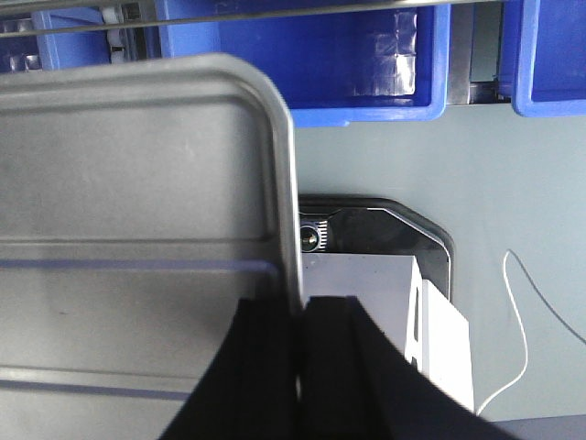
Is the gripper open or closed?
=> It looks closed
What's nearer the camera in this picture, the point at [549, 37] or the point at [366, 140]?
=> The point at [549, 37]
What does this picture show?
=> A view from above of a grey rimmed panel or tray, blue plastic bins, a white boxy object, a black rounded object and a thin white cable on a grey surface.
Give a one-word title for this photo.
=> Containers
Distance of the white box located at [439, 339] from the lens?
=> 87.6 cm
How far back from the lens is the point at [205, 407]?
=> 7.6 cm
